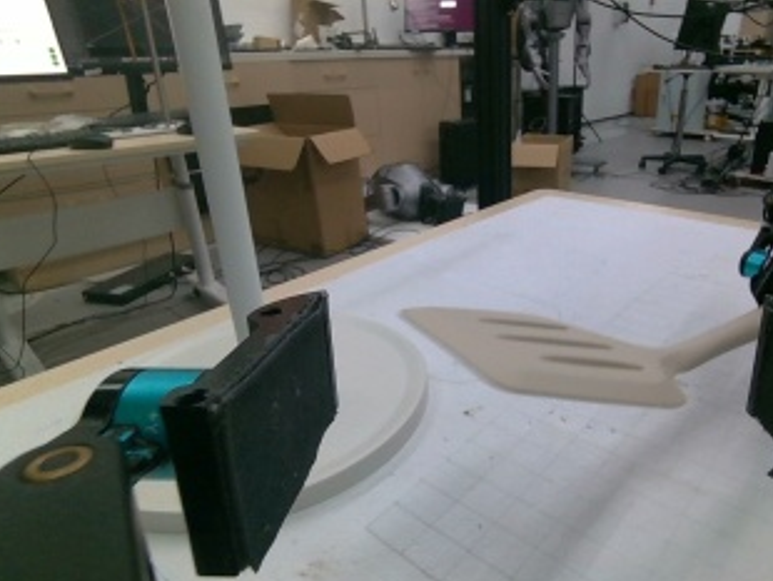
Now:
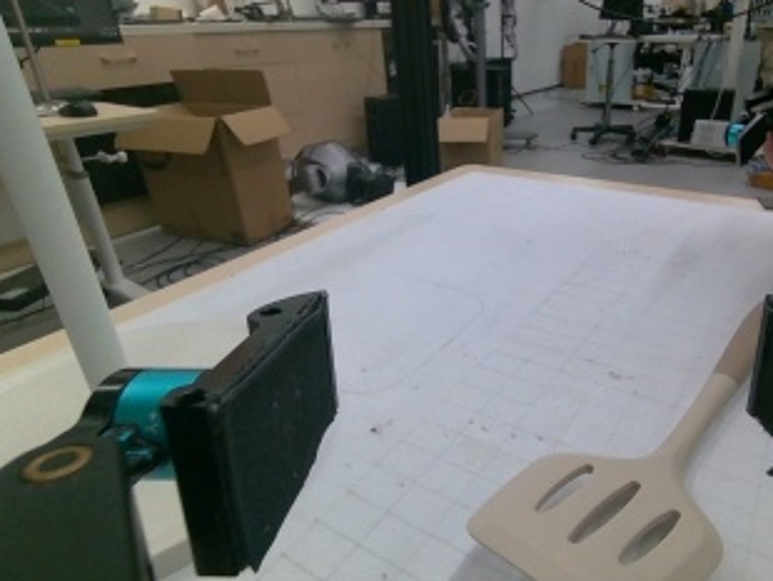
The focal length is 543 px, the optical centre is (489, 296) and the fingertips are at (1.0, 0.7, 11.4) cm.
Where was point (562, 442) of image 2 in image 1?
[632, 435]
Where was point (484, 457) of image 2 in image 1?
[564, 442]
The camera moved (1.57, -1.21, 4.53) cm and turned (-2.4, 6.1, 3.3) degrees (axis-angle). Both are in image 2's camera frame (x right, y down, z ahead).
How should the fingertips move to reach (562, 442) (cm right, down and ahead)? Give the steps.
Same point in image 1: (632, 435)
Lens distortion: small
Without the rotation = (632, 435) rotated by (2.4, -6.1, -3.3) degrees = (577, 402)
Parallax in y = 402 − 442 = -40 px
Pixels from centre = 402 − 296 = 106 px
Depth = (focal length × move down − pixels from centre × move ahead) ÷ parallax = (543 × (-1.21) − 106 × 4.53) ÷ (-40) = (-657.03 − 480.18) ÷ (-40) = -1137.21 ÷ (-40) = 28.4 cm
Right of the camera = (x − centre x) × depth ÷ focal length = (562 − 489) × 28.4 ÷ 543 = 3.8 cm
Down from the camera = (y − centre y) × depth ÷ focal length = (442 − 296) × 28.4 ÷ 543 = 7.6 cm
Offset = (right, down, depth) − fingertips = (3.8, 7.6, 28.4) − (1.0, 0.7, 11.4) = (2.8, 6.9, 17.0) cm
Is that point where the fingertips would close? no
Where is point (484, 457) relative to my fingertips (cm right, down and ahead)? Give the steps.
Same point in image 1: (564, 442)
Lens distortion: small
Without the rotation = (564, 442) rotated by (2.4, -6.1, -3.3) degrees = (513, 414)
Parallax in y = 414 − 457 = -43 px
Pixels from centre = 414 − 296 = 118 px
Depth = (focal length × move down − pixels from centre × move ahead) ÷ parallax = (543 × (-1.21) − 118 × 4.53) ÷ (-43) = (-657.03 − 534.54) ÷ (-43) = -1191.57 ÷ (-43) = 27.7 cm
Right of the camera = (x − centre x) × depth ÷ focal length = (484 − 489) × 27.7 ÷ 543 = -0.3 cm
Down from the camera = (y − centre y) × depth ÷ focal length = (457 − 296) × 27.7 ÷ 543 = 8.2 cm
Offset = (right, down, depth) − fingertips = (-0.3, 8.2, 27.7) − (1.0, 0.7, 11.4) = (-1.3, 7.5, 16.3) cm
Is that point where the fingertips would close? no
